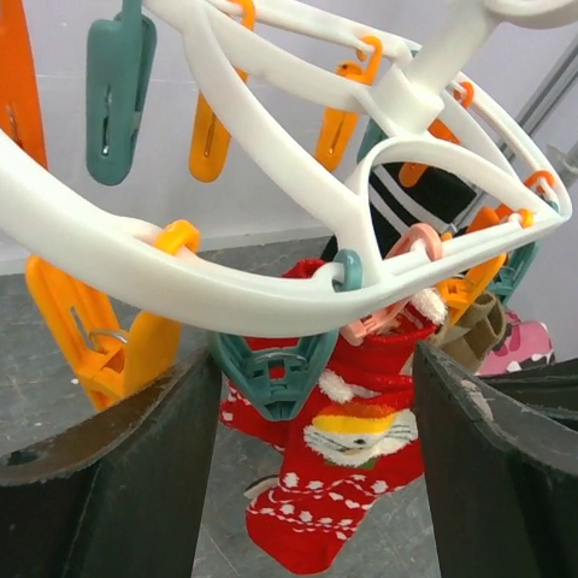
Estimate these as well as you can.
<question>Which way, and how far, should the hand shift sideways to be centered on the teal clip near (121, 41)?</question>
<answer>left: 6.1 centimetres</answer>
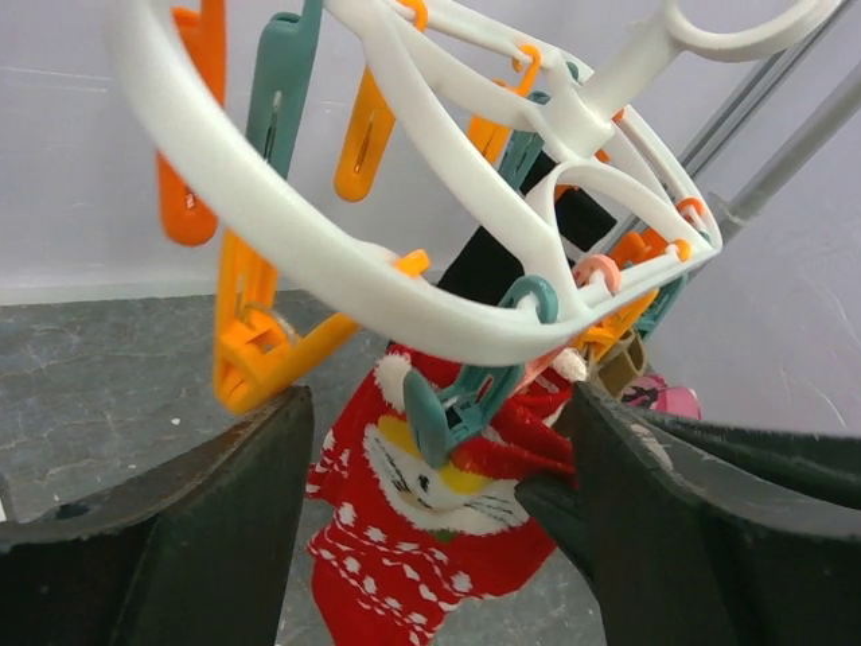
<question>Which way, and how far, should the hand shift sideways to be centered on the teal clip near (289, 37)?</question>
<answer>left: 4.2 centimetres</answer>
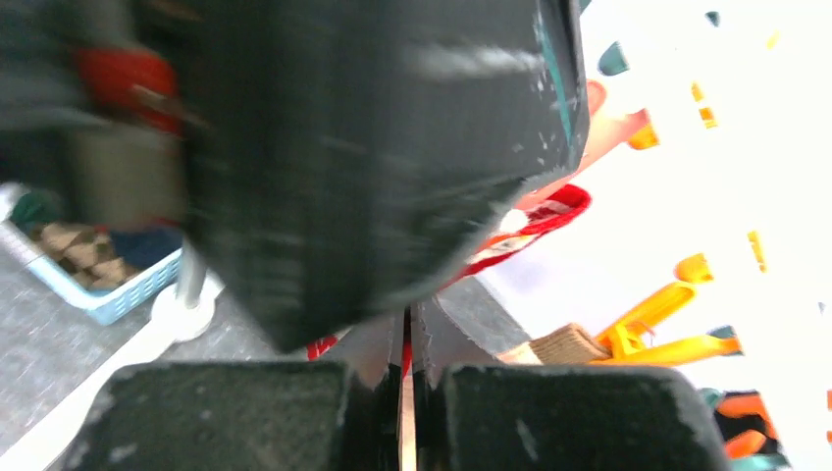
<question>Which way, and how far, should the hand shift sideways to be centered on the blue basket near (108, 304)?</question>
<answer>left: 26.7 centimetres</answer>
